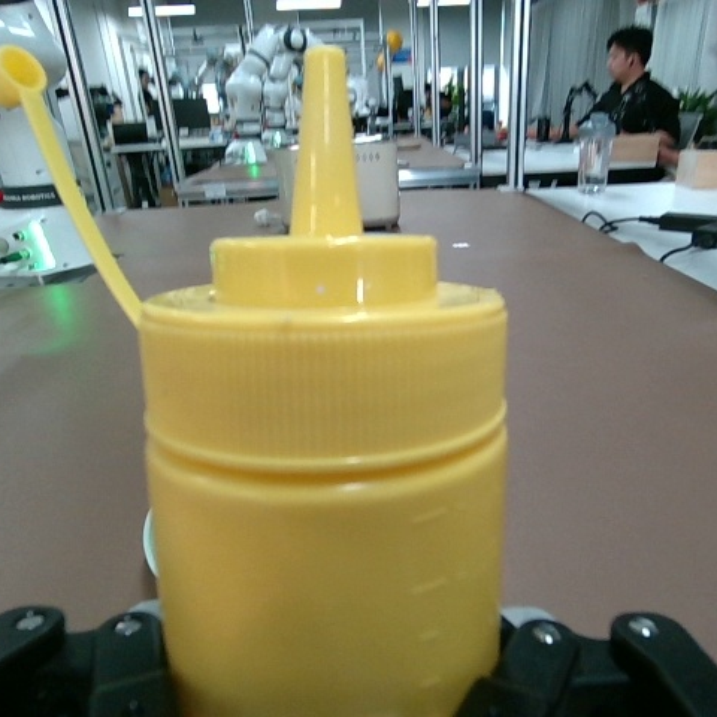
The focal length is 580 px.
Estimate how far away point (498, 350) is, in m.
0.082
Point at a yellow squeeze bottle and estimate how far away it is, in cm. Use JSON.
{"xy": [324, 384], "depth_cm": 7.0}
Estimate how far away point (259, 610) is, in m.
0.076
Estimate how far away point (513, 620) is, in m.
0.114
